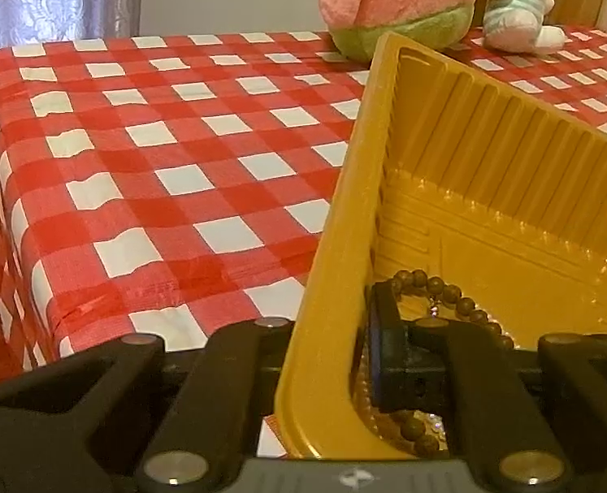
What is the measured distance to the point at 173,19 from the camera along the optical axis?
1.082 m

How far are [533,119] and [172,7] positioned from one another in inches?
36.60

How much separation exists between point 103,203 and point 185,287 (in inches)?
2.96

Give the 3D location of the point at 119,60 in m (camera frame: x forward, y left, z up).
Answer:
(0.458, 0.152, 0.145)

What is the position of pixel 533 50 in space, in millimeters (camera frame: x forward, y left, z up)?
(634, -264, 221)

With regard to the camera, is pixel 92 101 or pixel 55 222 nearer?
pixel 55 222

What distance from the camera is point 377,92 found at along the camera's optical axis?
226 millimetres

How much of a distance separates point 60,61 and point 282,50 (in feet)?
0.674

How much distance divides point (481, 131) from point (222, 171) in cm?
15.1

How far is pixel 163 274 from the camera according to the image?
10.69 inches

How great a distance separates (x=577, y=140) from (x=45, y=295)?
0.943ft

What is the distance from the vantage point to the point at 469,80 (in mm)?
305

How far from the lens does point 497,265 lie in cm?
29.3

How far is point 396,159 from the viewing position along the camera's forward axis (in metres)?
0.327

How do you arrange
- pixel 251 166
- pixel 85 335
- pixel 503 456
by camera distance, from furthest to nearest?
pixel 251 166, pixel 85 335, pixel 503 456

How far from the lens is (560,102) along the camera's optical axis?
54.0cm

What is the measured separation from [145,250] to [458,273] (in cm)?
14.7

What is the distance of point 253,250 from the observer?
0.299 m

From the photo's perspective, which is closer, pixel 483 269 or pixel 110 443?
pixel 110 443

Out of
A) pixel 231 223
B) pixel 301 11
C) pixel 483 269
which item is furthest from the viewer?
pixel 301 11

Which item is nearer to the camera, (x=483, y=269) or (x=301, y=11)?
(x=483, y=269)

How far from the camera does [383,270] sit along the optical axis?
25.4 cm

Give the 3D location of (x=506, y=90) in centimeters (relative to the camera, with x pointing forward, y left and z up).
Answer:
(30.7, -11.0, 8.3)
